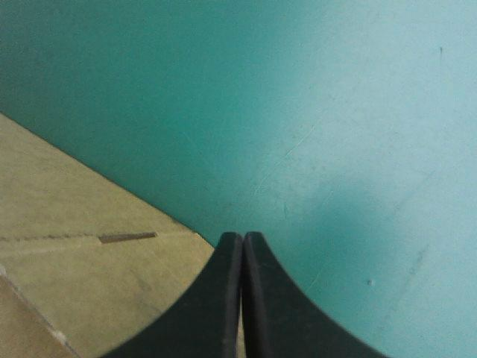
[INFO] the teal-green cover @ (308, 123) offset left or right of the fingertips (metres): 0.052 to the right
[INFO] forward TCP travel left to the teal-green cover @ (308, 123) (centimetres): 16.6
